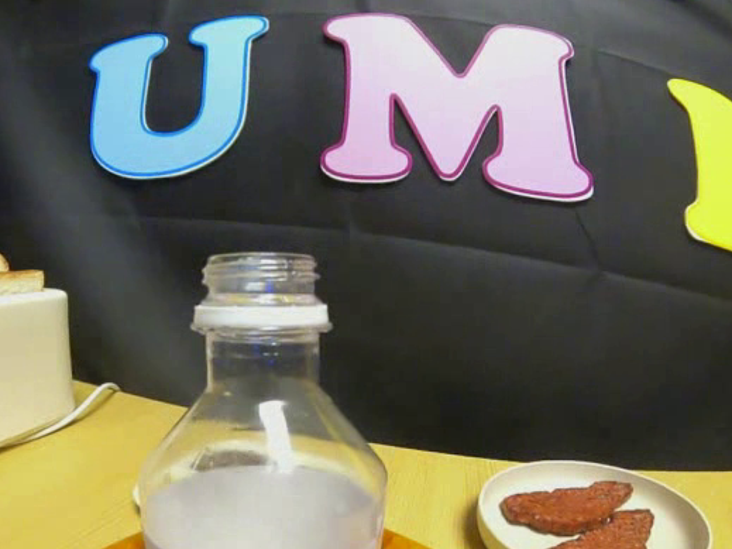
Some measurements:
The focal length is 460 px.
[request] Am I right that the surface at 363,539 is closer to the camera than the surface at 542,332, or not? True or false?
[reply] True
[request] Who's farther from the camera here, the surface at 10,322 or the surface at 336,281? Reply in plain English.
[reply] The surface at 336,281 is farther.
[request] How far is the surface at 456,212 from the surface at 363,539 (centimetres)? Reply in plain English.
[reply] 48.6 cm or so.
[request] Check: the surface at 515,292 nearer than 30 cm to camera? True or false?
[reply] False
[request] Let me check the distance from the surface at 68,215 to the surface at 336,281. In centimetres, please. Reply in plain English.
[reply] Approximately 44.1 cm.
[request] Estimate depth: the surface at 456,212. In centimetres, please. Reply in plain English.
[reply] Close to 53.6 cm.
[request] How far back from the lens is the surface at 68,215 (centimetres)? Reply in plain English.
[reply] I'd say 60.9 cm.
